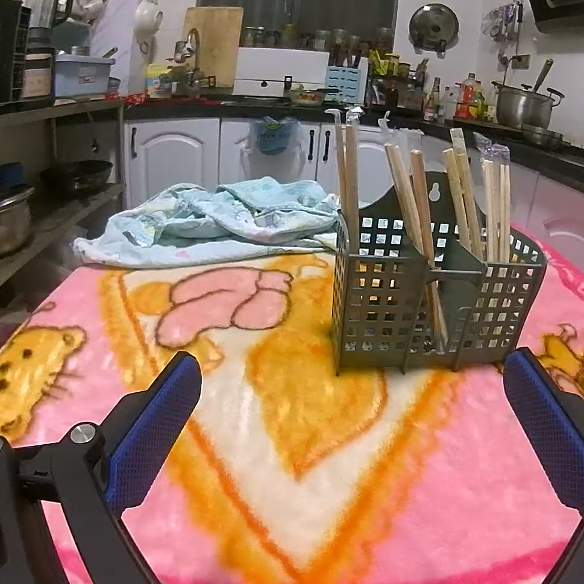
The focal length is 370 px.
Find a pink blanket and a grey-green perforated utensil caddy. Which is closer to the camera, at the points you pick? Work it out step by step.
Pink blanket: pixel (309, 499), depth ≈ 18.9 cm
Grey-green perforated utensil caddy: pixel (379, 311), depth ≈ 28.8 cm
Comparison: 18.9 < 28.8
Closer to the camera: pink blanket
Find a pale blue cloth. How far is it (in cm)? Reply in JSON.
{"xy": [249, 219], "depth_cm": 56.3}
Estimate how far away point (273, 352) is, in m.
0.318
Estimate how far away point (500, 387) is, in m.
0.297
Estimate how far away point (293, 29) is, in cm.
177.5
